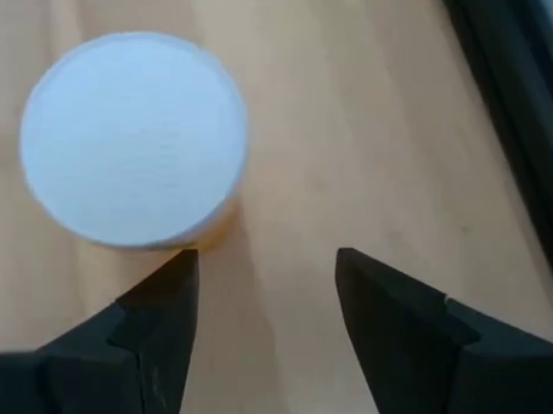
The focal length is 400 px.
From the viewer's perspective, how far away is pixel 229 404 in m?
0.127

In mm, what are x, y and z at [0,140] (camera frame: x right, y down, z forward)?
(-104, -25, 137)

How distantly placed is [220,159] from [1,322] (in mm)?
107

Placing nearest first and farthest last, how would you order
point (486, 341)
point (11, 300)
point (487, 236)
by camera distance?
point (486, 341) → point (11, 300) → point (487, 236)

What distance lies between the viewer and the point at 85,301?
12.9 cm

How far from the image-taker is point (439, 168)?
15.1cm

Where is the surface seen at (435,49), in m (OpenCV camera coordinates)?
(0.063, -0.063, 0.162)

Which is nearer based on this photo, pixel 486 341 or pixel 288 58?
pixel 486 341

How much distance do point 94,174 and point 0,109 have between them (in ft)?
0.333

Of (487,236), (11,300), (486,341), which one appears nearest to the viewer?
(486,341)

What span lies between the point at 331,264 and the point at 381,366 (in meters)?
0.051

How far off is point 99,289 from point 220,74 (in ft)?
0.294

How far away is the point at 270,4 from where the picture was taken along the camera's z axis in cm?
16.0

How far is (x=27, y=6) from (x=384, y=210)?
0.536ft

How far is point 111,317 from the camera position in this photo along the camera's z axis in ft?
0.214

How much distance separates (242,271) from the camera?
13.6 centimetres

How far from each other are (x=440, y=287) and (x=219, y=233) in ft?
0.258

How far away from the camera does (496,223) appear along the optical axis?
0.149 m

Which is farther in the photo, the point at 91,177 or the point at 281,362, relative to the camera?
the point at 281,362

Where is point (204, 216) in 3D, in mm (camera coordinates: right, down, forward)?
(-14, 2, 76)

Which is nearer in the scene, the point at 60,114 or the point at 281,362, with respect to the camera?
the point at 60,114

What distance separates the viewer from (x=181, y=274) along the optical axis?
0.285 feet

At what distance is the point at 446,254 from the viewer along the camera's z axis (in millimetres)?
145
